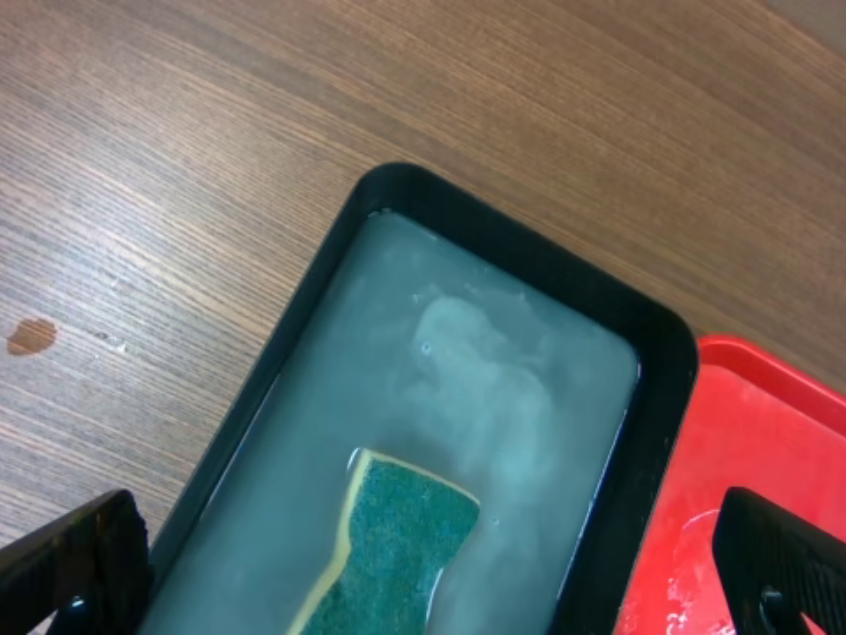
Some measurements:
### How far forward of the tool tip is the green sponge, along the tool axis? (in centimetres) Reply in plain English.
That'd be 12.7 cm.

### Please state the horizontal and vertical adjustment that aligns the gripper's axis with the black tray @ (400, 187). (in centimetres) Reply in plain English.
Slide 1.4 cm left and 0.7 cm up.

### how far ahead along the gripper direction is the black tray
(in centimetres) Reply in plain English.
Close to 20.6 cm.

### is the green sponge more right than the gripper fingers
no

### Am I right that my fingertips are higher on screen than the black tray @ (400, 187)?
No.

